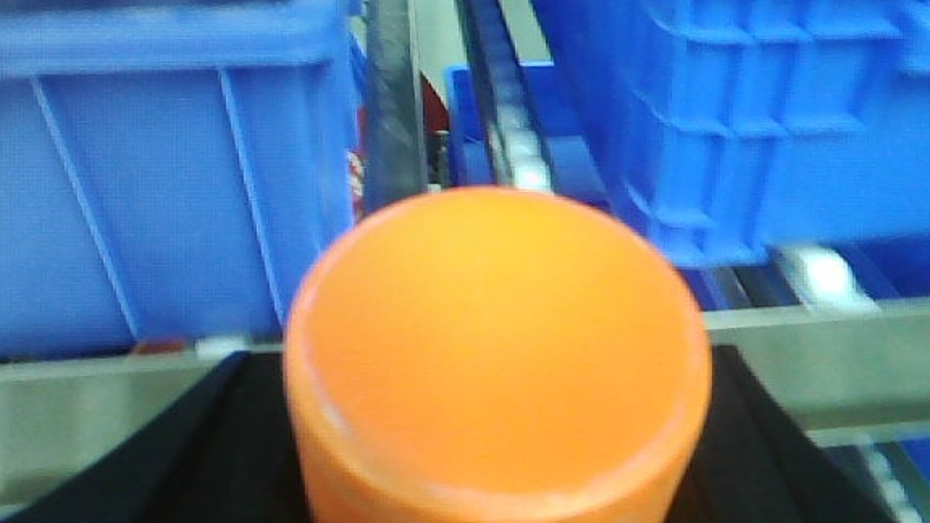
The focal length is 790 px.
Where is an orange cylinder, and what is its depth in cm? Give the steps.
Location: (498, 355)
Edge pixels: (284, 391), (711, 391)
Size in the image = 711 - 284 = 427 px
True size ≈ 4.4 cm
Distance = focal length * true size / size in the image = 790 * 4.4 / 427 = 8.1 cm
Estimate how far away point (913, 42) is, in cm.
33.6
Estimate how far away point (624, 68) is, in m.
0.422
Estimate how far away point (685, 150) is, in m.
0.377
